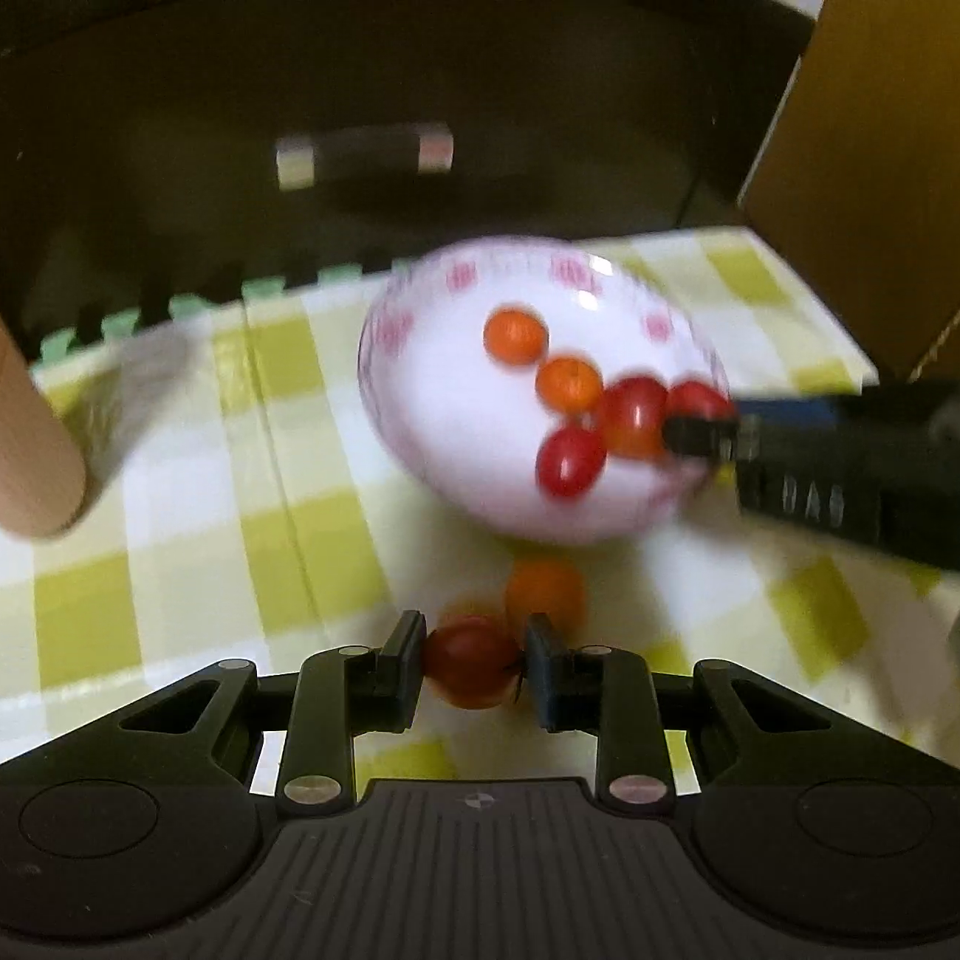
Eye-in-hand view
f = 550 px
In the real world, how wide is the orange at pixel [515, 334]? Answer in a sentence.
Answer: A grasp on the orange at pixel [515, 334] requires a jaw opening of about 3.1 cm.
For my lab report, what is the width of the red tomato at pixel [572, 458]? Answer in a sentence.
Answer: The width of the red tomato at pixel [572, 458] is 2.8 cm.
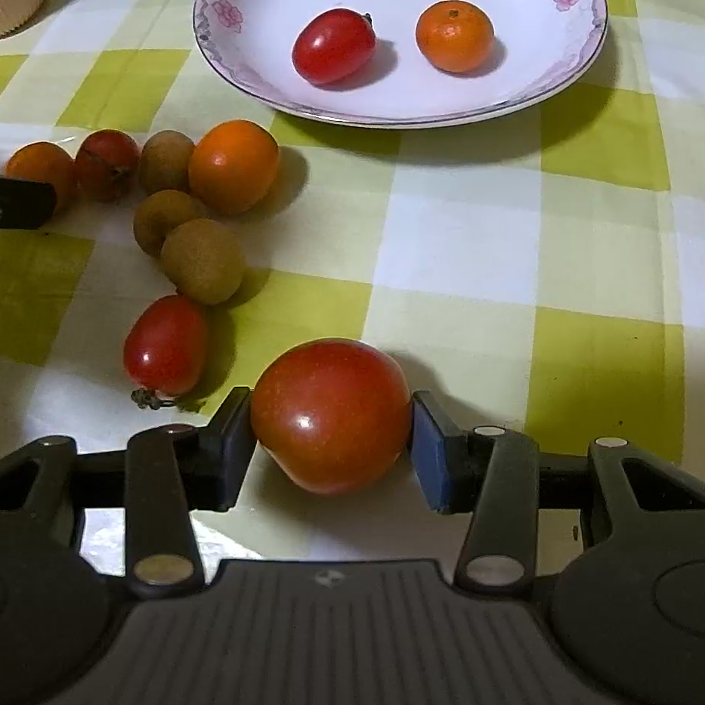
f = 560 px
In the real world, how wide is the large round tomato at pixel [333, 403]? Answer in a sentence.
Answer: A grasp on the large round tomato at pixel [333, 403] requires a jaw opening of about 3.6 cm.
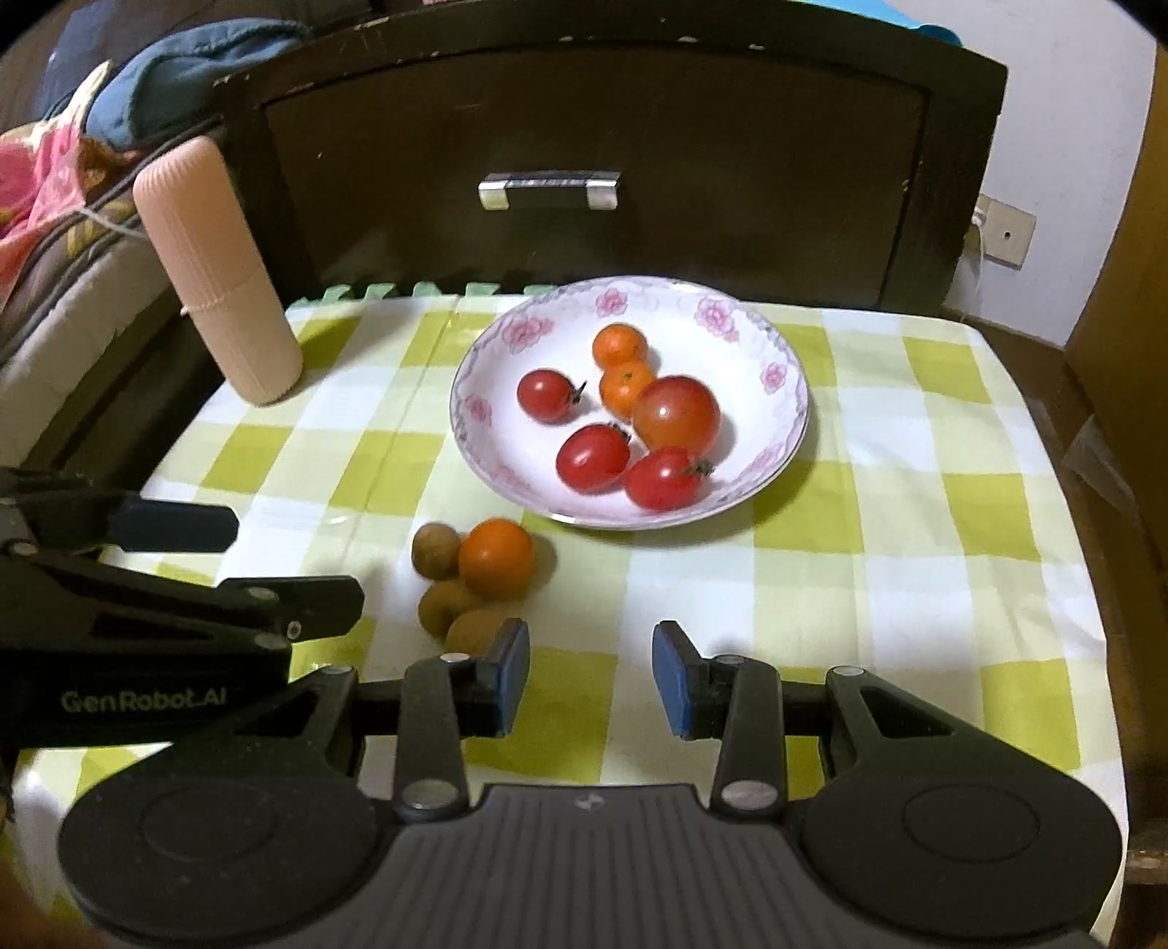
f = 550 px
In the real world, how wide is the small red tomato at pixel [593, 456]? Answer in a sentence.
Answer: A grasp on the small red tomato at pixel [593, 456] requires a jaw opening of about 3.3 cm.
